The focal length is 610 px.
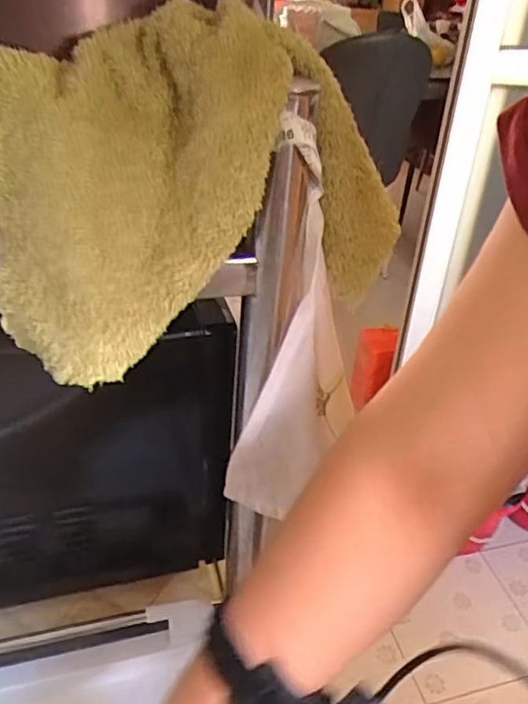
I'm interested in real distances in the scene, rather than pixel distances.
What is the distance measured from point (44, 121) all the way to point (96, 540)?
15.48 inches

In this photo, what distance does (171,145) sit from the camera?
25.9 cm

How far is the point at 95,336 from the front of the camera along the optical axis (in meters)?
0.26

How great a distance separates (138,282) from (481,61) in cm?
106.1

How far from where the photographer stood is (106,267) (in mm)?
253

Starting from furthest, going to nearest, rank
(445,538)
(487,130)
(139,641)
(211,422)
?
(487,130), (211,422), (139,641), (445,538)

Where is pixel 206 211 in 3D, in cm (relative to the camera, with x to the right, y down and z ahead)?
(-2.4, -5.7, 25.1)

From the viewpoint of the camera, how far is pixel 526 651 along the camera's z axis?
1292mm

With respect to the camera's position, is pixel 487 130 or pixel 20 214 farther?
pixel 487 130

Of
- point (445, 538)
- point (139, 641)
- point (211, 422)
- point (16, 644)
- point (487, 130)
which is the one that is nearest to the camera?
point (445, 538)

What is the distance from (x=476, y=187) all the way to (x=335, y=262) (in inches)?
42.10

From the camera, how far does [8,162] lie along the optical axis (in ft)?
0.81

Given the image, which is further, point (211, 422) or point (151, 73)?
point (211, 422)

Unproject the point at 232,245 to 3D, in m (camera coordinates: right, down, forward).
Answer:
(-0.013, -0.045, 0.256)

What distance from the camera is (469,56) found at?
3.536ft

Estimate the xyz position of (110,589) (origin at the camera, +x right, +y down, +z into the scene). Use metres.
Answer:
(-0.131, 0.203, 0.517)

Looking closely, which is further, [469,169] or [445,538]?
[469,169]

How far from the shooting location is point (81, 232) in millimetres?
248

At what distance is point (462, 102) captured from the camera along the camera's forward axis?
1131mm

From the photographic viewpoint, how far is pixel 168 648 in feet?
1.54

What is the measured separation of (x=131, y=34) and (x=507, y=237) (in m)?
0.18

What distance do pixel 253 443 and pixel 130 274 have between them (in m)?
0.17

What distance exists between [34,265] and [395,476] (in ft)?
0.63
